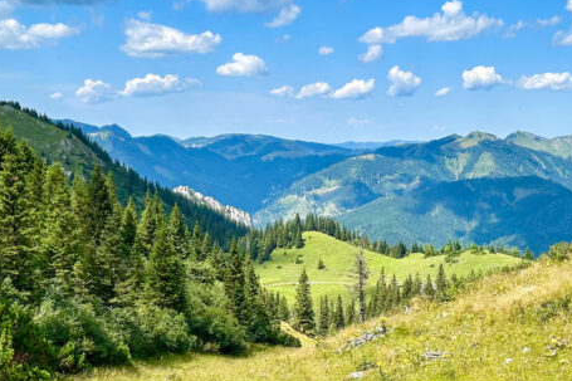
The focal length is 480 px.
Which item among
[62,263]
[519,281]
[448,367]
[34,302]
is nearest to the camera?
[448,367]

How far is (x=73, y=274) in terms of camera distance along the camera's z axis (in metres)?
53.3

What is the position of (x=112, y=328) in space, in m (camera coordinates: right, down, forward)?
(-13.45, 10.83, 37.65)

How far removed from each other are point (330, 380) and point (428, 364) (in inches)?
164

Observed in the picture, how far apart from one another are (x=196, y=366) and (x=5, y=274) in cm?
1769

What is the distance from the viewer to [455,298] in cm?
2754

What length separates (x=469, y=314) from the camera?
2360cm

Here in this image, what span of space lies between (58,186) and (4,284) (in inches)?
1356

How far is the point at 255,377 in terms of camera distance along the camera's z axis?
23.8 meters

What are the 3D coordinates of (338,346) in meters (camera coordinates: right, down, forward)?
(3.23, 9.47, 28.84)

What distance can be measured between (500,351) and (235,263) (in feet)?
208

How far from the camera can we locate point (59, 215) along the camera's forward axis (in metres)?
53.7

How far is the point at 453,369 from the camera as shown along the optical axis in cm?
1791

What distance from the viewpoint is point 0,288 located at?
120 feet

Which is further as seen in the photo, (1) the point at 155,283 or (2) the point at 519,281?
(1) the point at 155,283

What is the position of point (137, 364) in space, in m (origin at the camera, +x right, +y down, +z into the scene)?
(-11.43, 13.50, 37.31)

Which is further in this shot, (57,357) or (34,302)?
(34,302)

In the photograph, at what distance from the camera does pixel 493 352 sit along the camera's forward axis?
18.5 meters

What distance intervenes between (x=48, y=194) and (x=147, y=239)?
55.7 ft

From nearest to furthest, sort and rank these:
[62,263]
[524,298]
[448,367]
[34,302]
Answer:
[448,367], [524,298], [34,302], [62,263]

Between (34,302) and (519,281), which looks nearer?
(519,281)

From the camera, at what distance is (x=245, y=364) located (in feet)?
115

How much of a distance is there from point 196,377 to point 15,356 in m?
9.50
